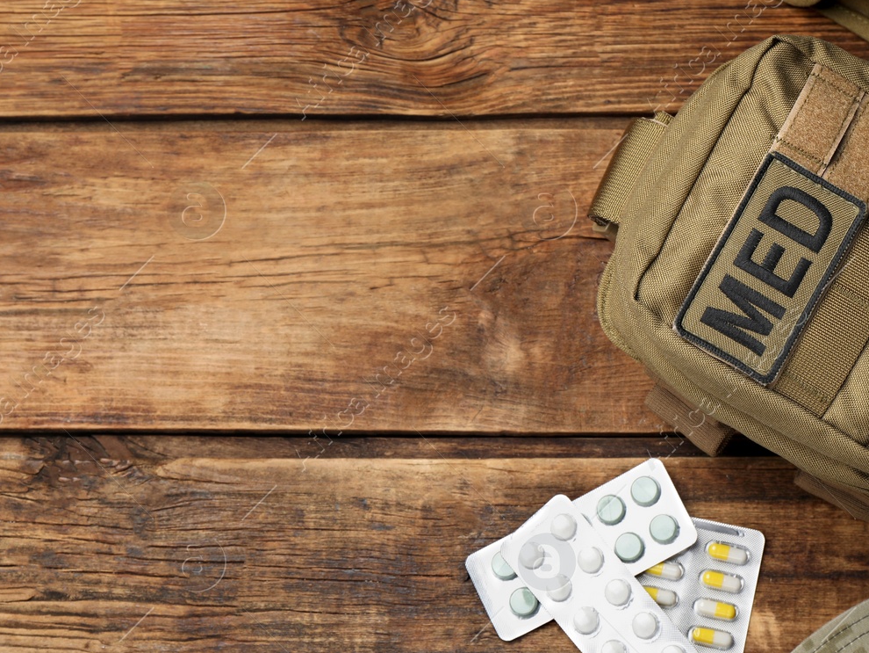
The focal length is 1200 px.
Question: Looking at the picture, what's the actual width of the med patch? In centimeters, please. Digits only.
Answer: 4.7

Question: Which is bigger, the med patch or the blister pack of pills at (x=617, y=518)?
Answer: blister pack of pills

Question: Tell which is farther away: the med patch or the blister pack of pills at (x=617, y=518).
Answer: blister pack of pills

Question: Find the true width of the blister pack of pills at (x=617, y=518). In centimeters, please. Digits only.
Answer: 4.0

Question: Please compute the straight-line distance between the med patch at (x=770, y=269) and the blister pack of pills at (x=617, y=518). In centimeters, please. Digits only.
Answer: 14.1

